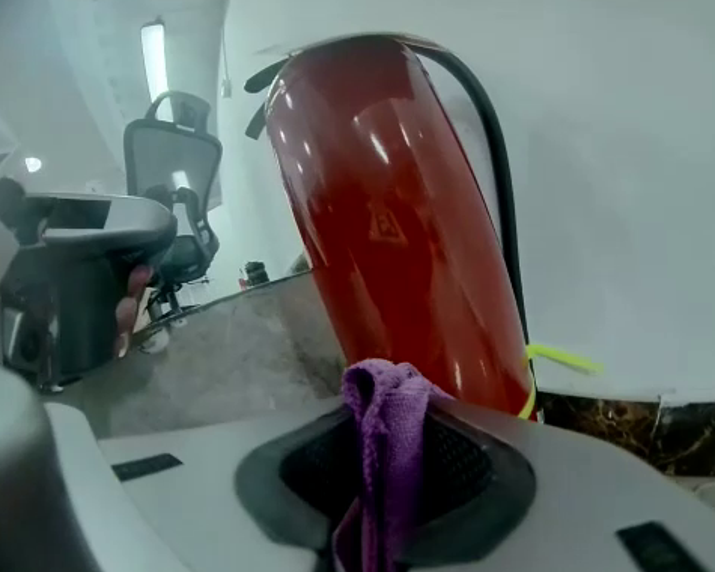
Euclidean pixel (288, 390)–the purple cloth at (384, 443)	15.3 centimeters
deeper of pixel (530, 274) and the purple cloth at (384, 443)	pixel (530, 274)
pixel (288, 390) z-depth	21.2 centimeters
pixel (426, 193) depth from viewpoint	11.3 centimeters
distance from camera to pixel (313, 94)	10.7 centimeters
excess range of pixel (220, 321) relative to pixel (359, 80)	9.2 centimeters
measured distance pixel (313, 94) to pixel (426, 193)	8.7 centimeters
